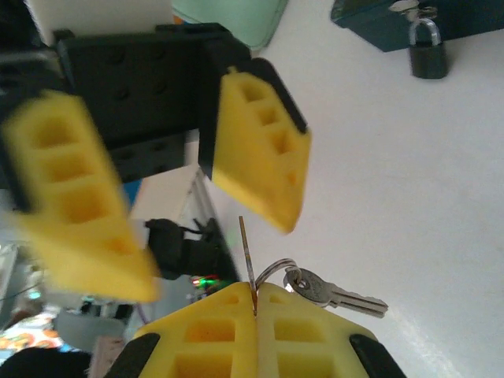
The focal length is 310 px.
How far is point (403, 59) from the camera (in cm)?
30.9
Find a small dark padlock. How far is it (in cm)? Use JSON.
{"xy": [428, 55], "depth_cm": 25.6}
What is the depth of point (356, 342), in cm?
6.1
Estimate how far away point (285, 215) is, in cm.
10.8
